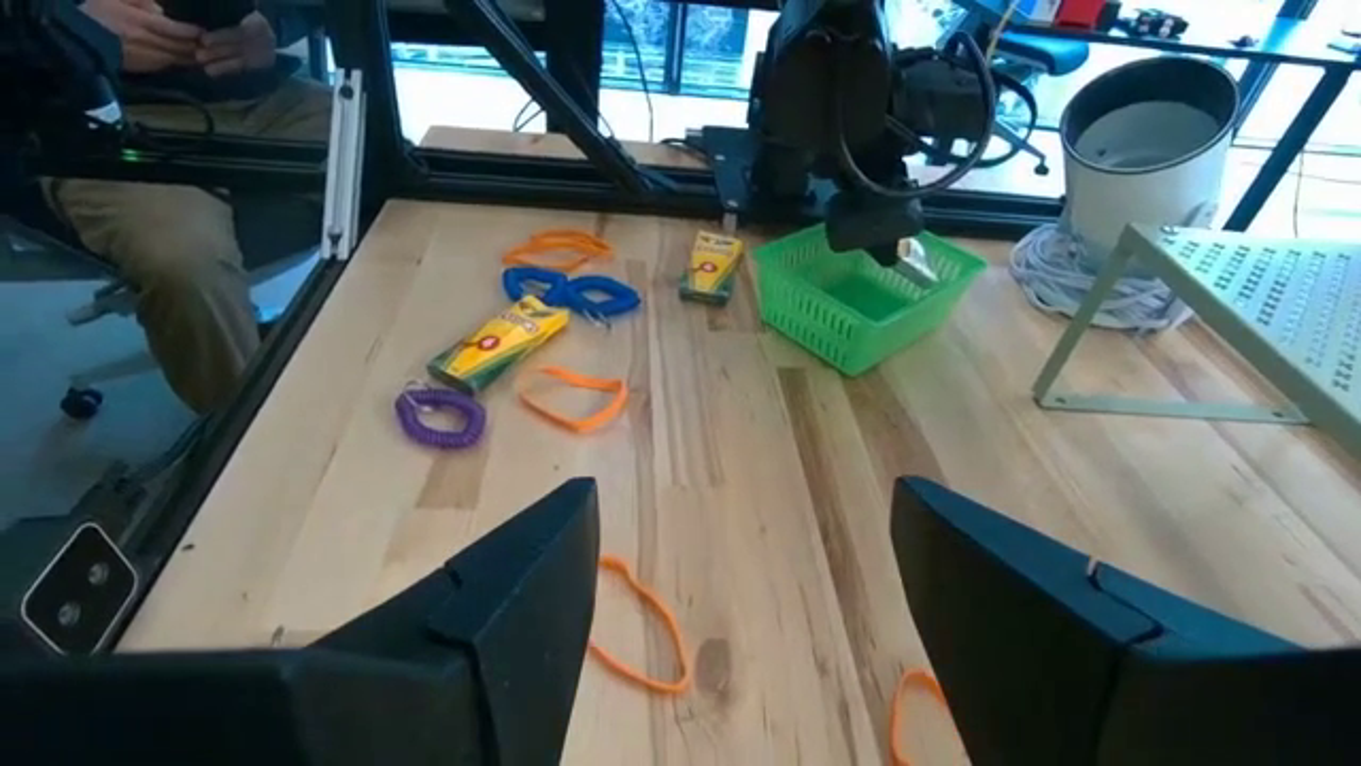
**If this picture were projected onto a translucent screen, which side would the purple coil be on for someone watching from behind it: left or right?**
right

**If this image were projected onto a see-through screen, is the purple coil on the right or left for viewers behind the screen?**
right

